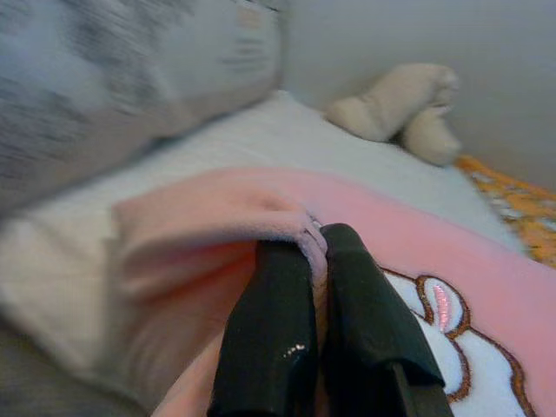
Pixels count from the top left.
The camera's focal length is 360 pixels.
| distance from camera to pixel (439,93) | 117.1 centimeters |
| less depth (pixel (26,45) vs pixel (380,277)) | pixel (380,277) |
| distance camera to pixel (179,152) | 59.9 centimeters |
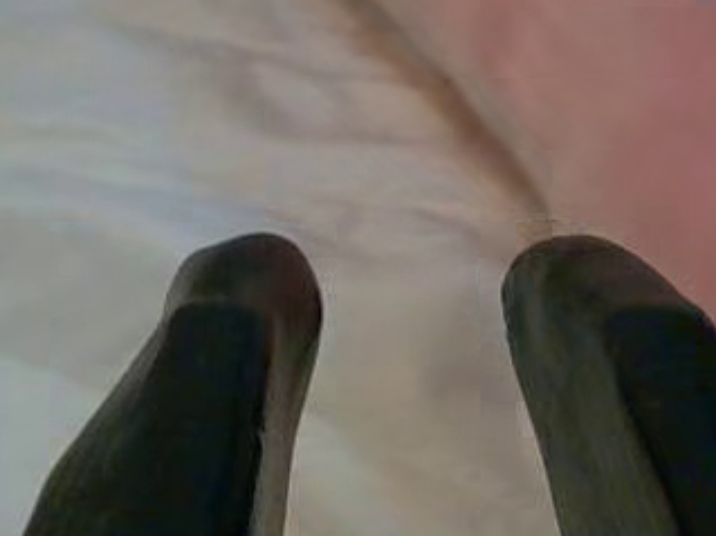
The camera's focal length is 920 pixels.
| distance from camera to the pink pillow at (672,30) | 14.9 centimeters |
| less depth (pixel (212,402) vs pixel (310,140)) | pixel (212,402) |
| distance camera to pixel (335,223) | 27.9 centimeters |
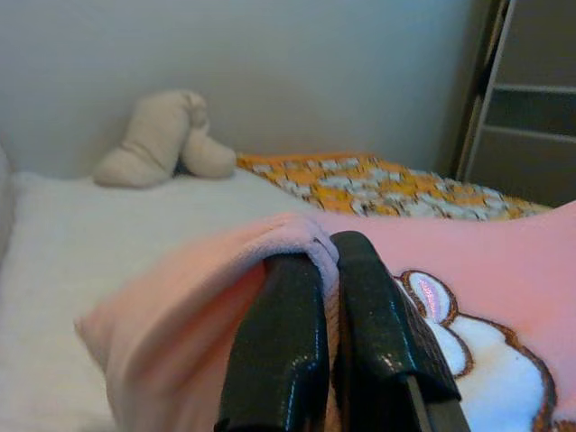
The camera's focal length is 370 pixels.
| distance from camera to pixel (63,415) | 41.4 centimeters |
| less depth (pixel (316,261) vs pixel (342,202)) | pixel (316,261) |
| distance camera to pixel (455,193) | 135.3 centimeters |
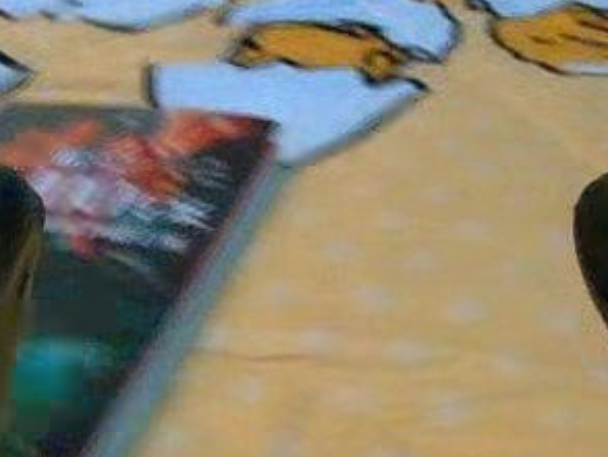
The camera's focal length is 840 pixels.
| distance from camera to the book at (86,281) | 27.9 centimeters |
| less depth (pixel (216,96) vs pixel (283,379)) | pixel (283,379) |
| distance camera to pixel (102,329) | 26.1 centimeters |
